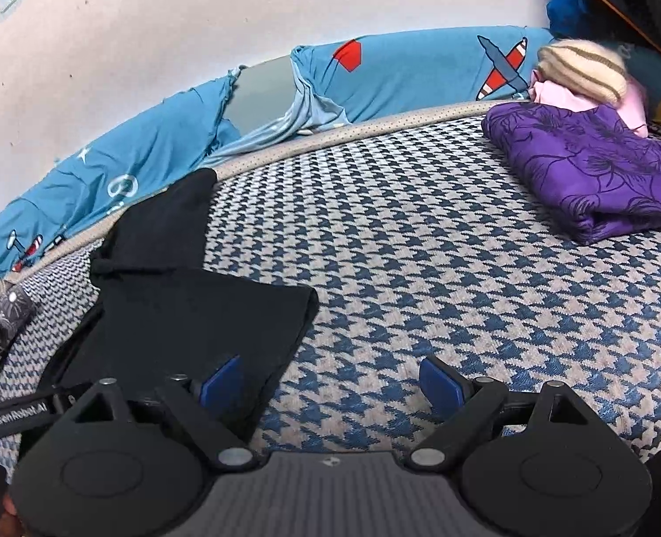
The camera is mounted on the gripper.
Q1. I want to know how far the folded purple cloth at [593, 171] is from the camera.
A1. Approximately 21.9 centimeters.

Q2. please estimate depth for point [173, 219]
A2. Close to 39.4 centimeters.

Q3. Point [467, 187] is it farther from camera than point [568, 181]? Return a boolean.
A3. true

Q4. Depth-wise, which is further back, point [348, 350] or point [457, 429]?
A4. Point [348, 350] is deeper.

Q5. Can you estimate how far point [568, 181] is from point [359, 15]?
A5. Around 50.5 centimeters.

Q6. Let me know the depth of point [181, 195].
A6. Point [181, 195] sits about 42.8 centimeters away.

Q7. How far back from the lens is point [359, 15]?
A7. 48.4 centimeters from the camera.

